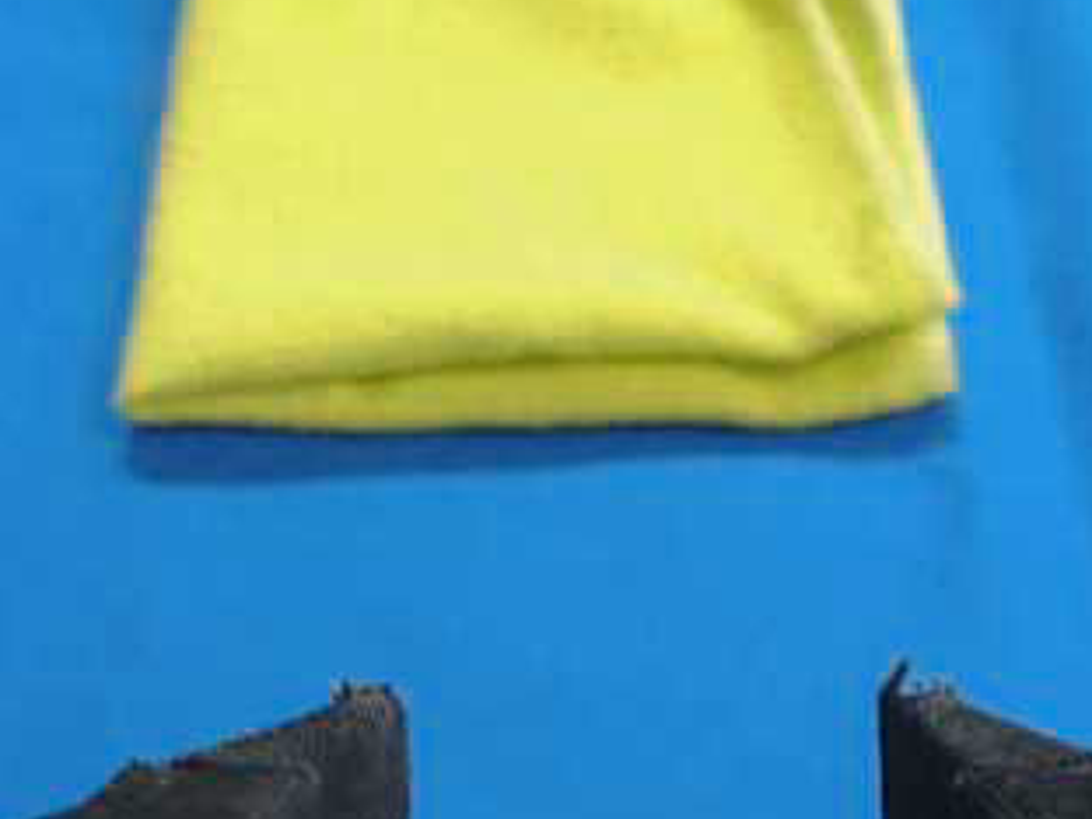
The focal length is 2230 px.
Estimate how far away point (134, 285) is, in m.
0.424
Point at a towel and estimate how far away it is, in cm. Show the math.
Position in the image: (537, 148)
Endpoints: (162, 131), (922, 131)
Span in the image = 922 - 162 = 760 px
Physical span ≈ 14.4 cm
Distance = focal length · physical span / span in the image = 2230 · 14.4 / 760 = 42.3 cm
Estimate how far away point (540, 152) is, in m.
0.426
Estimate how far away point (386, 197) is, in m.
0.417
